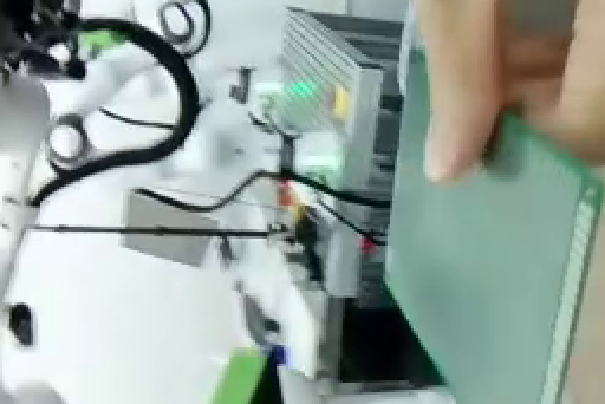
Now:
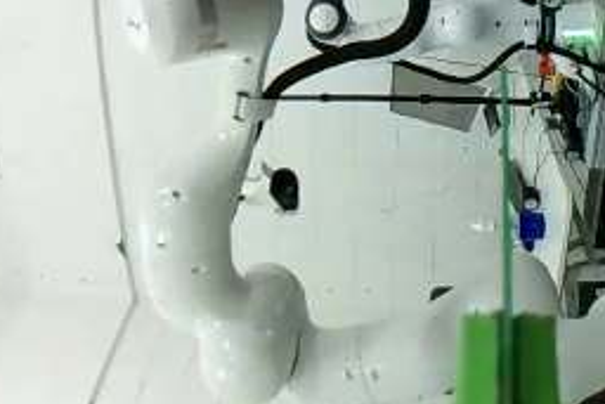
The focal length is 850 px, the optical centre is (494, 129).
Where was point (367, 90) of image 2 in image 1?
[102, 222]
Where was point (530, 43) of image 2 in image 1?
[270, 171]
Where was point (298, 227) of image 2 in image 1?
[35, 363]
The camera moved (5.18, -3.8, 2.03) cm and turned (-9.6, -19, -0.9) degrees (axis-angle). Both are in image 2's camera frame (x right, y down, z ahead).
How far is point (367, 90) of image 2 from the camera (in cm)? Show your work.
In image 1: (102, 222)
Lens distortion: too large to triangulate
Depth by eye ≈ 306.1 cm
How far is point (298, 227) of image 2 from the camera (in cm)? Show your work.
In image 1: (35, 363)
Lens distortion: too large to triangulate
Depth by eye ≈ 346.0 cm
